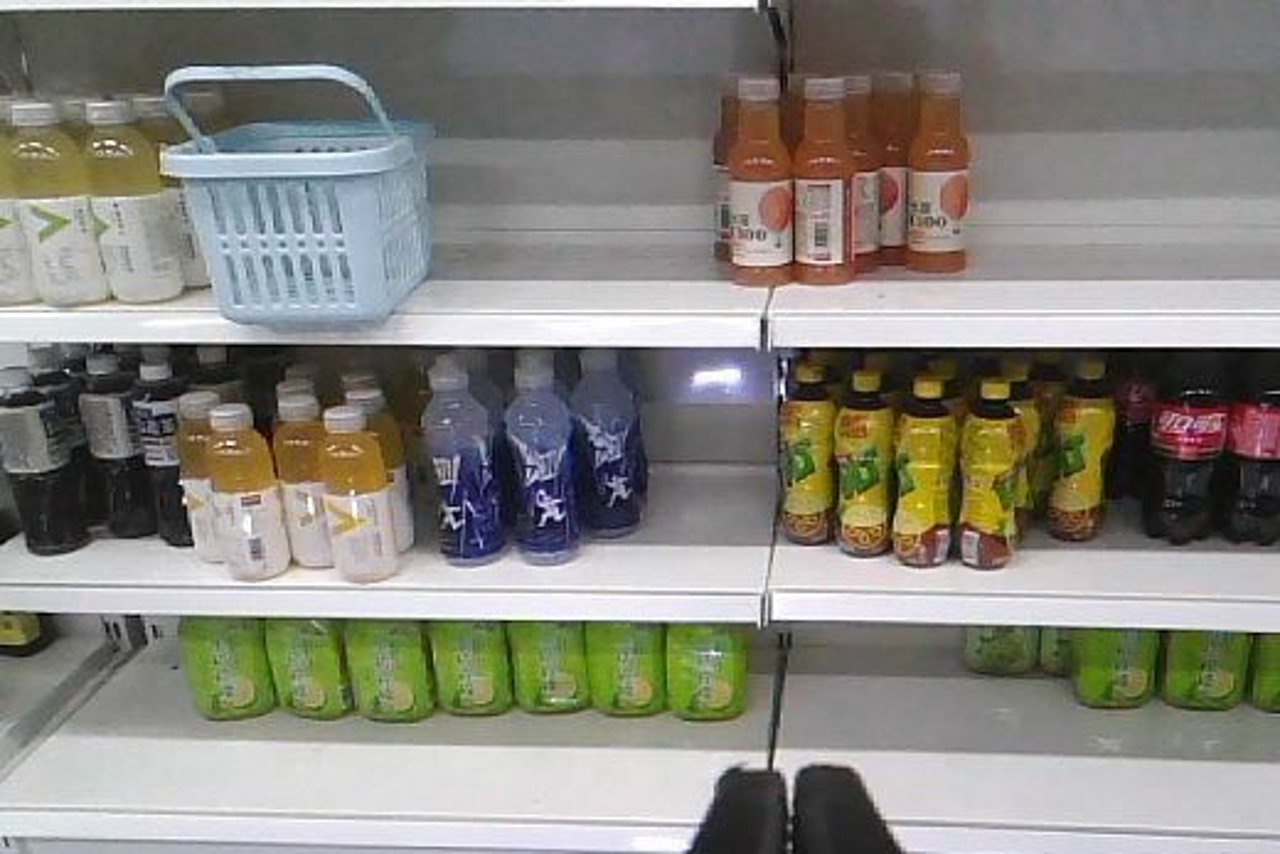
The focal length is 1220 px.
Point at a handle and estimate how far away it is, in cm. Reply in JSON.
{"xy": [304, 72], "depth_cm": 103.9}
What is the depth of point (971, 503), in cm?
128.8
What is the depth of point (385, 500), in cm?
128.5
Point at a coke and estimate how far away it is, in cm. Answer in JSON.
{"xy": [1190, 412], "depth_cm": 130.0}
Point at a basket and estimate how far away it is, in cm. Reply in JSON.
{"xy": [308, 210], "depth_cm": 106.5}
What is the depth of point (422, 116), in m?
1.427
